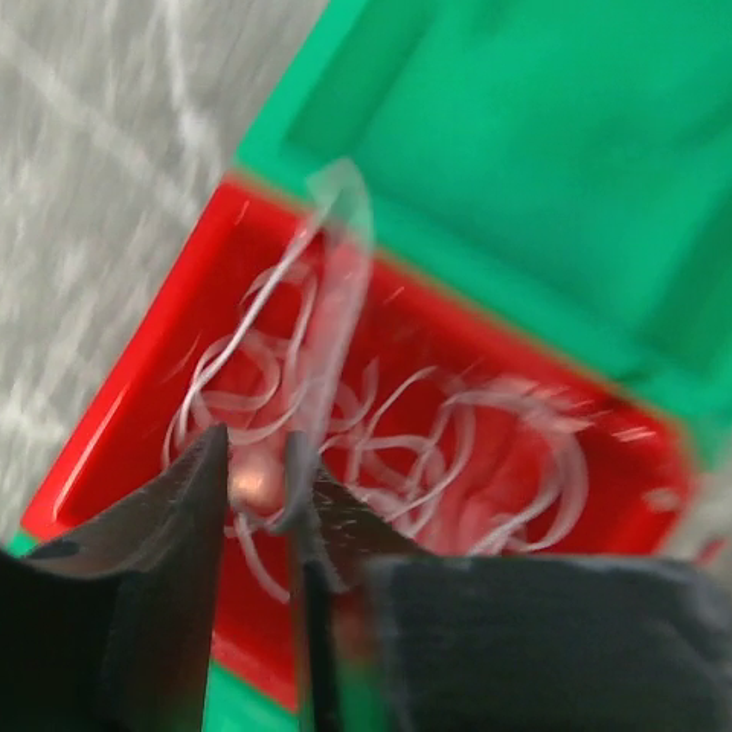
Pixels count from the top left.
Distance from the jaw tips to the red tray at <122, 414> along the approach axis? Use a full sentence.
The fingertips would come level with the red tray at <122, 414> after a forward move of 1.8 centimetres.
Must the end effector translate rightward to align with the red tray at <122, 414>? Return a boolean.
false
